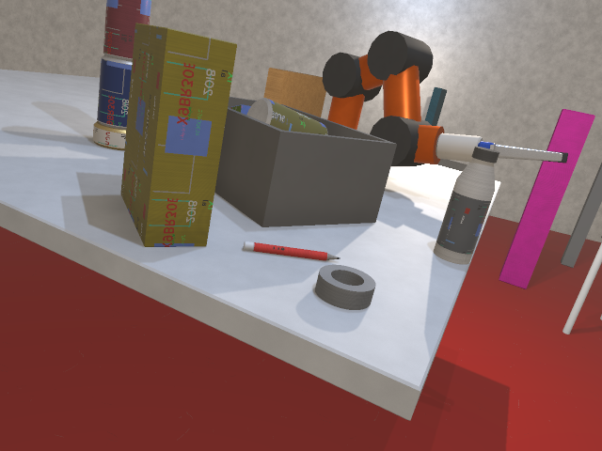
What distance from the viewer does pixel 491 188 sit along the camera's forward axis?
575mm

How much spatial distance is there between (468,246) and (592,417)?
4.115ft

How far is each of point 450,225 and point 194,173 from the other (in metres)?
0.329

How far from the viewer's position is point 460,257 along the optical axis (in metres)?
0.601

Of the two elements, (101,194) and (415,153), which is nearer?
(101,194)

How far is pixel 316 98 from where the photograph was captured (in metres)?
2.520

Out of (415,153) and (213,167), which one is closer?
(213,167)

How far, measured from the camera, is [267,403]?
48.33 inches

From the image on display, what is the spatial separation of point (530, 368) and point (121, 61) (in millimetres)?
1629

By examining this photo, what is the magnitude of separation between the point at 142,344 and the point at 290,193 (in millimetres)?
963

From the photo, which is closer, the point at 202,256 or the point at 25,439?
the point at 202,256

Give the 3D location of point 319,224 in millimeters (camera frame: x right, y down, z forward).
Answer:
(25, -2, 636)

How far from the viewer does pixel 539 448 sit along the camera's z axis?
1.281 meters

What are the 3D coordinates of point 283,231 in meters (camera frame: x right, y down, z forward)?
(-0.022, 0.008, 0.583)

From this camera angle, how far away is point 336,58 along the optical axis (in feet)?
3.340

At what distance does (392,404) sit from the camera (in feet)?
1.135

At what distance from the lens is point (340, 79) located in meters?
1.015
